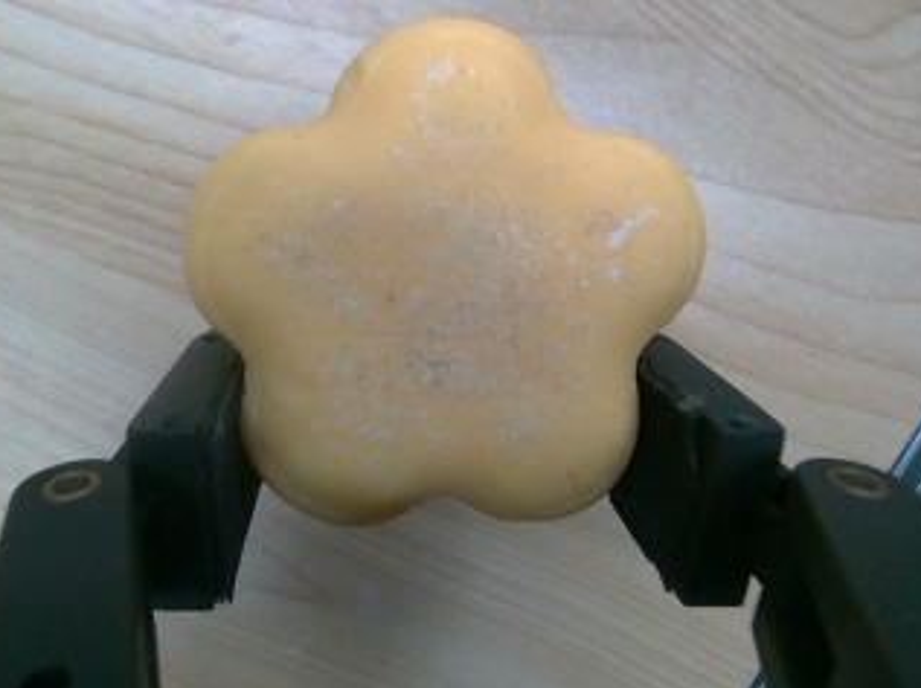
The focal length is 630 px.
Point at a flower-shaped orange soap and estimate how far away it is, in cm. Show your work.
Position in the image: (445, 277)
Endpoints: (239, 142), (629, 449)
Span in the image = √((629 - 239)² + (449 - 142)²) = 496 px
True span ≈ 5.9 cm
Depth = focal length · true span / span in the image = 630 · 5.9 / 496 = 7.5 cm
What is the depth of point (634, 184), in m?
0.07
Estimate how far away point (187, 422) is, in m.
0.07
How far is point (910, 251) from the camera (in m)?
0.13
